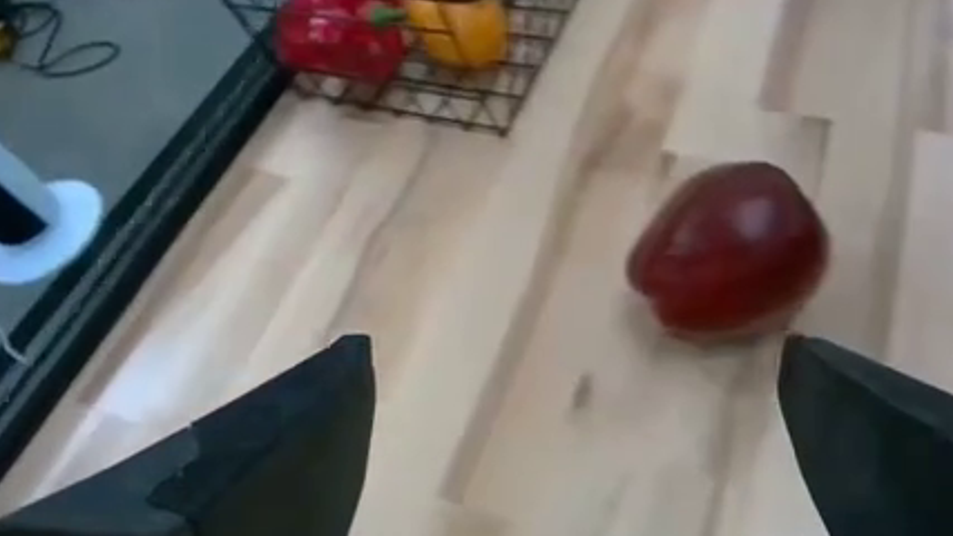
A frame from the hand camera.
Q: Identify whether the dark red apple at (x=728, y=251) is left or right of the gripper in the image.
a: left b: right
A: b
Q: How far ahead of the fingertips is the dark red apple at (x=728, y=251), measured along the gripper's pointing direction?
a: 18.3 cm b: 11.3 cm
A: a
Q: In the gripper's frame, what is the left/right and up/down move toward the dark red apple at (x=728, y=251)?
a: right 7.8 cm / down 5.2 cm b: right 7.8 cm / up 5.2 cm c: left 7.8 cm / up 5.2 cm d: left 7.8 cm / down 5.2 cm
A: a
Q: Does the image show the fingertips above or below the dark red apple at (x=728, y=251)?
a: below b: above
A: a
